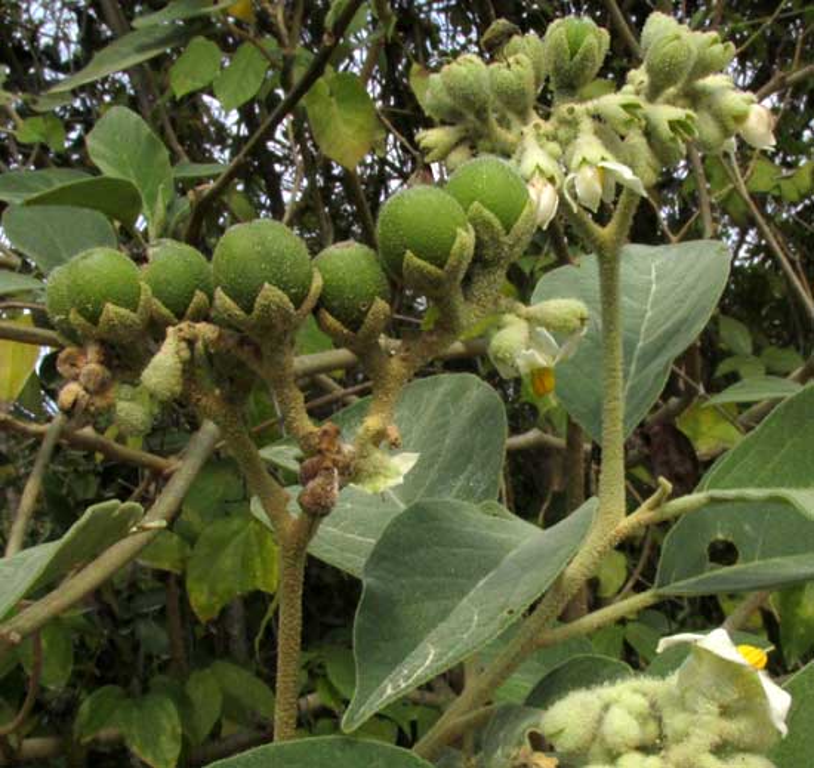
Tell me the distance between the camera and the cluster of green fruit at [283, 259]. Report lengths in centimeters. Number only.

20.2

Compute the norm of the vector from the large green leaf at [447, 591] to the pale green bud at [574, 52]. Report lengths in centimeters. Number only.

9.1

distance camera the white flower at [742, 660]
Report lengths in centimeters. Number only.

19.2

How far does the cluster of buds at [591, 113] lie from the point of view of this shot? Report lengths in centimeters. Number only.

25.2

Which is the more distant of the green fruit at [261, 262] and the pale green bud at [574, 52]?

pale green bud

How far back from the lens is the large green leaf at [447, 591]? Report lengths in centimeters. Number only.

21.8

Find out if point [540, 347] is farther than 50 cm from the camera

no

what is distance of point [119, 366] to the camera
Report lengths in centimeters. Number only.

21.1

